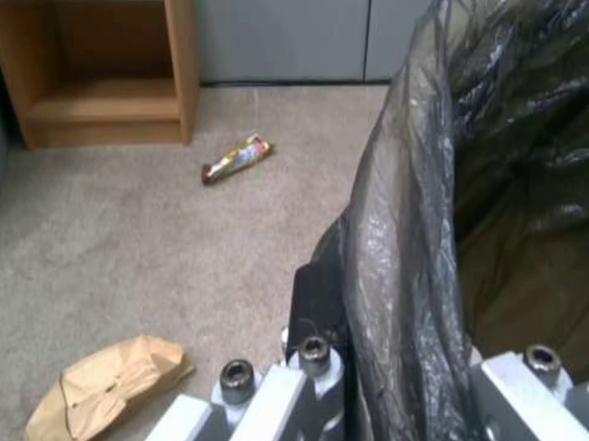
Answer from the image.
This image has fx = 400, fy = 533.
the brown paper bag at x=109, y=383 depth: 51.5 centimetres
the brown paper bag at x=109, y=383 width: 8.5 centimetres
